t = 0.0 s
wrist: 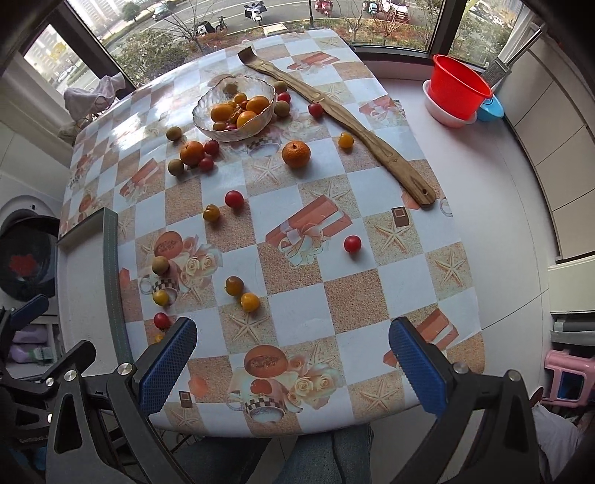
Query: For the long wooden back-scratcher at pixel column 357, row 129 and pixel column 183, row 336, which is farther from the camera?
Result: The long wooden back-scratcher at pixel column 357, row 129
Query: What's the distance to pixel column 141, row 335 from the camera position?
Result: 0.274m
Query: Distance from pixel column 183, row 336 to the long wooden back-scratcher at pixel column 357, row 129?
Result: 0.319m
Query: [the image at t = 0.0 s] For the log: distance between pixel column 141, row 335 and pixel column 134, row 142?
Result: 0.371m
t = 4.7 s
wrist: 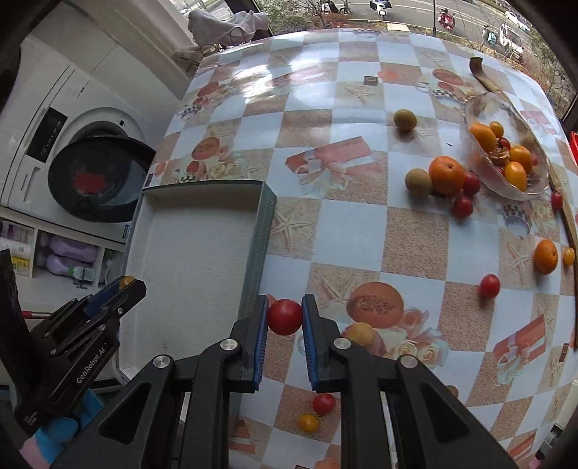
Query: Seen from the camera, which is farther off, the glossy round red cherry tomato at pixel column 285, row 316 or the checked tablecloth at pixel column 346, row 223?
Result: The checked tablecloth
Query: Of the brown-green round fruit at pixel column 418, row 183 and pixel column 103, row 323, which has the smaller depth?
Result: Pixel column 103, row 323
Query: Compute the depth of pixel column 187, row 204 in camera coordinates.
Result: 0.276m
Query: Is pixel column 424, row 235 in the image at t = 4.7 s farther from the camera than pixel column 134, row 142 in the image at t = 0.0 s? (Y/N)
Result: N
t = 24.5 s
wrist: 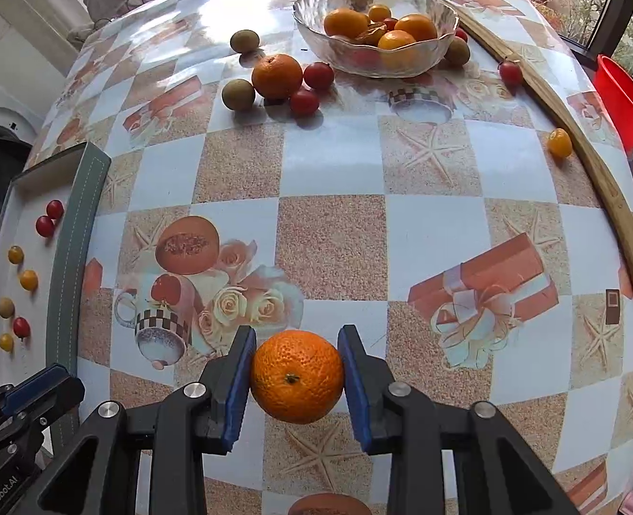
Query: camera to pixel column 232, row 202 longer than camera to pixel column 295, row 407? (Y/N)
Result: Y
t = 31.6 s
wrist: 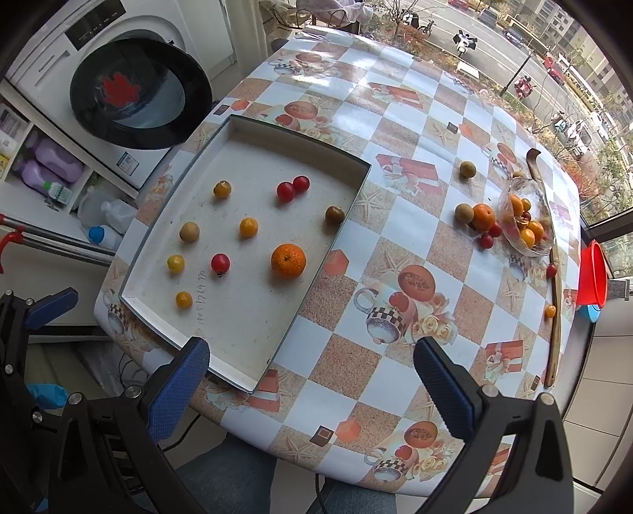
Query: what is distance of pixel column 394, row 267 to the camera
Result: 0.279m
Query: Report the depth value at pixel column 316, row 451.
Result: 0.237m
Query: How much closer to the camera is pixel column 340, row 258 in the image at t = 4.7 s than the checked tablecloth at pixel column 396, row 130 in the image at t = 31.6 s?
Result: 0.110m
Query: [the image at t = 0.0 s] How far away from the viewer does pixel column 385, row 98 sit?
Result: 0.293m
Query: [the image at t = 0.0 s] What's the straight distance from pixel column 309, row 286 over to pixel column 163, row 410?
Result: 0.290m
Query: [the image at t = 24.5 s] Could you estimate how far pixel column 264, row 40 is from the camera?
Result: 0.229m
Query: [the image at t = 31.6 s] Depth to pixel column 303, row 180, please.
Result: 0.275m
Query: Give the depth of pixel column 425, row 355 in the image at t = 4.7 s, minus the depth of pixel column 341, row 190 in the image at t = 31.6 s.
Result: -0.138m
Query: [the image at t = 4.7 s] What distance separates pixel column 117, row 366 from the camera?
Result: 0.241m
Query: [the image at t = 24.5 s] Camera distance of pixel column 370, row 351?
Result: 0.153m
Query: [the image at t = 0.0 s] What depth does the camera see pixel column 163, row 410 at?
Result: 0.242m
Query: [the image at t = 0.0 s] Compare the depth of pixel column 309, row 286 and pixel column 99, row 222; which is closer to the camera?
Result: Pixel column 309, row 286
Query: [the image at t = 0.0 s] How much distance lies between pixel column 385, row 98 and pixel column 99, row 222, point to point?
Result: 0.550m
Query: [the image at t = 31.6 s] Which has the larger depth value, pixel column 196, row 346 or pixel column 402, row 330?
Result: Pixel column 402, row 330
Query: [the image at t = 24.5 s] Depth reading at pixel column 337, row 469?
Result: 0.138m
